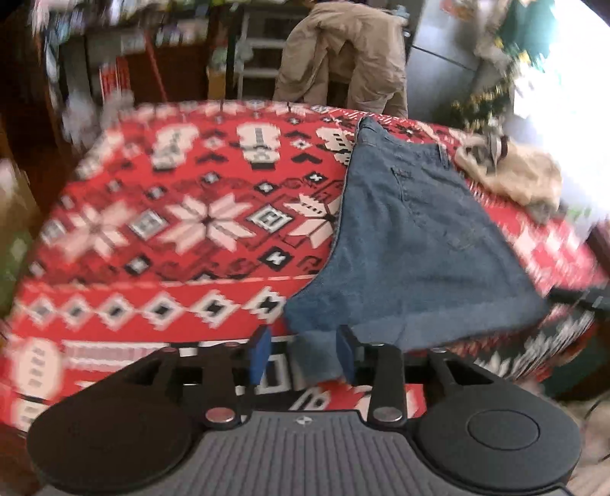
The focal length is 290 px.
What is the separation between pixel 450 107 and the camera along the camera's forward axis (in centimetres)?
138.2

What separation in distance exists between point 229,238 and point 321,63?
1.027 metres

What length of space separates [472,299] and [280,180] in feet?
0.845

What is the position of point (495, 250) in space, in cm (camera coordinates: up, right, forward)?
(1.9, 24.1, 30.2)

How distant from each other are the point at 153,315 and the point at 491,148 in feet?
1.857

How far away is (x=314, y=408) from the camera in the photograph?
0.601ft

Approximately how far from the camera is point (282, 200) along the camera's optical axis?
31.2 cm

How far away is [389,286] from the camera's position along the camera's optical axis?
24.3 cm

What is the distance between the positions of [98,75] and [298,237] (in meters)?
2.076

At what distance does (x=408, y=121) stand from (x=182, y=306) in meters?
0.607

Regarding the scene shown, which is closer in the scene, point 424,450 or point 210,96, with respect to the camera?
point 424,450

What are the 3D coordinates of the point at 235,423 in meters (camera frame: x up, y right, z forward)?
(-0.035, -0.016, 0.056)

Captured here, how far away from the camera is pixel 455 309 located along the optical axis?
23.4cm

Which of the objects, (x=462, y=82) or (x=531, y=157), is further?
(x=462, y=82)

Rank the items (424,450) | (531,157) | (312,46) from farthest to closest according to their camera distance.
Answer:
(312,46), (531,157), (424,450)

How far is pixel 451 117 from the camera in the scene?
4.568ft

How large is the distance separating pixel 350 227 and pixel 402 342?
124 millimetres

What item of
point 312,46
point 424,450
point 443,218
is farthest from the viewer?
point 312,46

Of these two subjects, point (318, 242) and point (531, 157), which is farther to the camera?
point (531, 157)

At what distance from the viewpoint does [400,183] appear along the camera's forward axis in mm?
334

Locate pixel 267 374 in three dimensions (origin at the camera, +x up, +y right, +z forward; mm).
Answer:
(-78, -27, 193)

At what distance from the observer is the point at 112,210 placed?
264mm

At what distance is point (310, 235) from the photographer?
0.935 ft
